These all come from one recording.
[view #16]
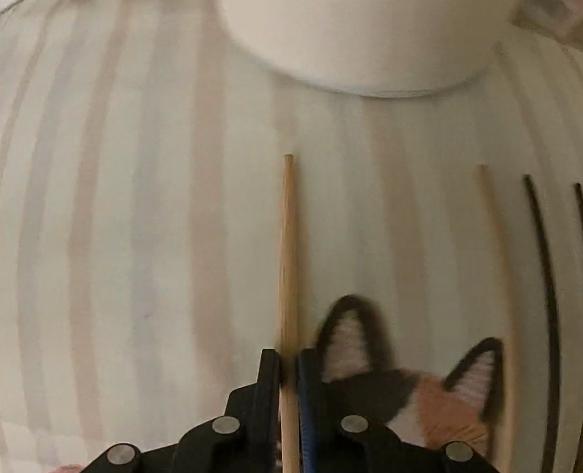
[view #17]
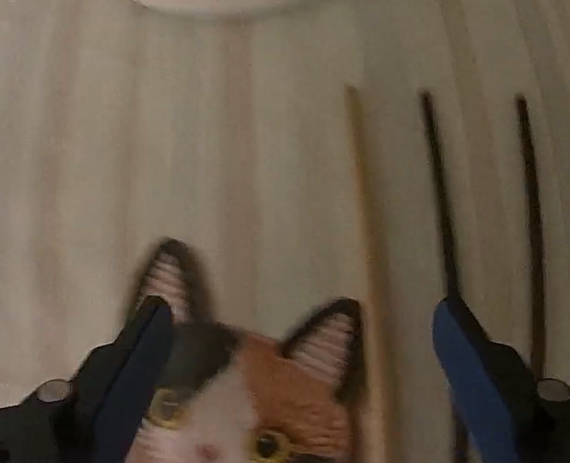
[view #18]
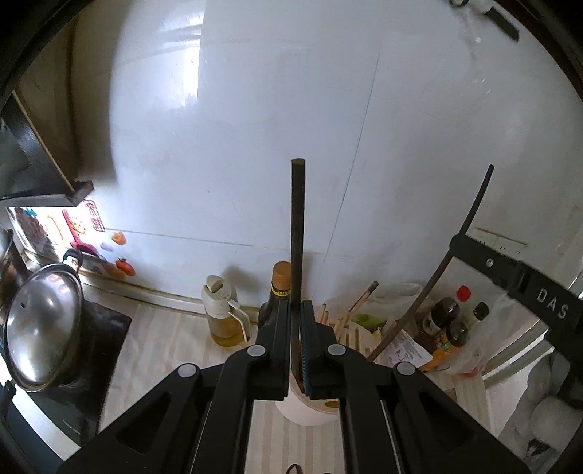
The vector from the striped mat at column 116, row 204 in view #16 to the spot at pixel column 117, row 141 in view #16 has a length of 36 millimetres.
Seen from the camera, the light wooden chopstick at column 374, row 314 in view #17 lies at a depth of 160 millimetres.
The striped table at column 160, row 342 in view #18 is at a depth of 413 millimetres.
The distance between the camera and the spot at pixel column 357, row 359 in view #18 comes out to 72 millimetres.
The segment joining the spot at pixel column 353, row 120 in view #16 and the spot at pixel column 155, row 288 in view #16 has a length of 119 millimetres.
